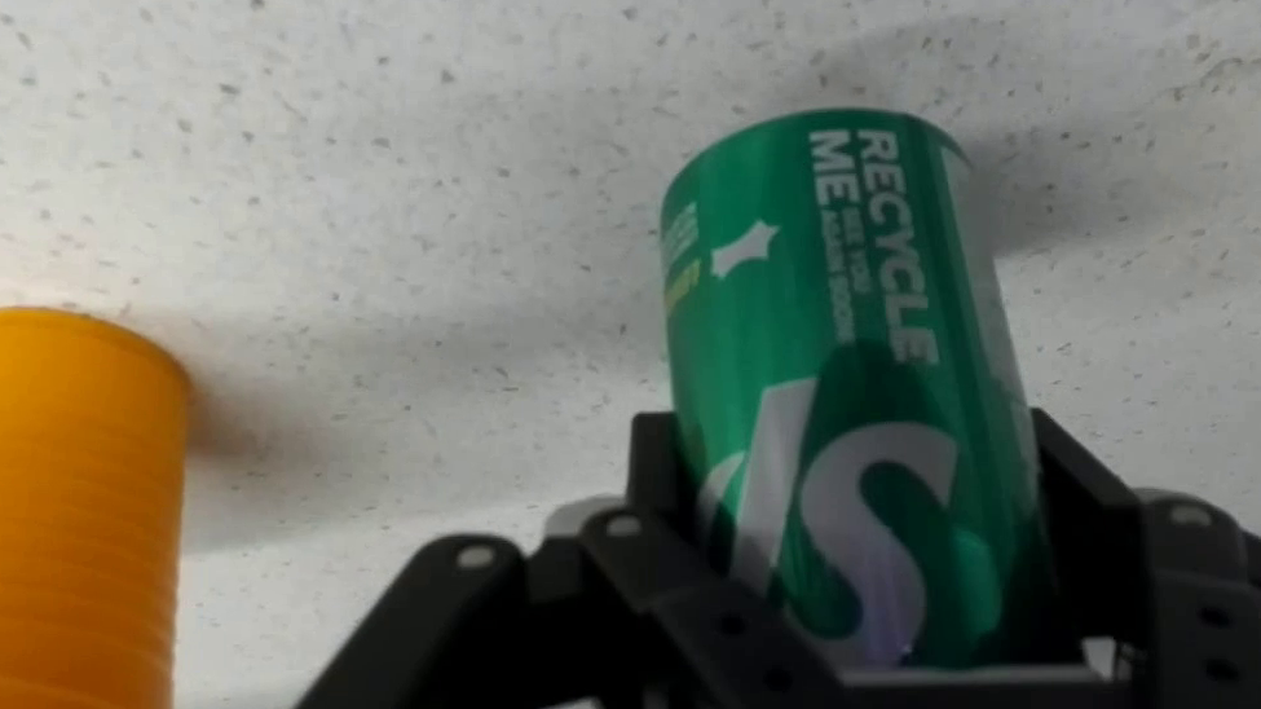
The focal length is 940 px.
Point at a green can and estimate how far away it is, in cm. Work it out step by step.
Location: (833, 305)
Opposite edges: (680, 430), (1017, 367)
Size in pixels = sqrt((1017 - 680)^2 + (430 - 367)^2) = 343 px
Actual size: about 5.2 cm
Depth = focal length * actual size / size in pixels = 940 * 5.2 / 343 = 14.3 cm
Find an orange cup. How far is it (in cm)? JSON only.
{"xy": [0, 525], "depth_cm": 17.7}
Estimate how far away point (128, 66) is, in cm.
16.5
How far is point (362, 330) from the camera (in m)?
0.231
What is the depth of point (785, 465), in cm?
13.0
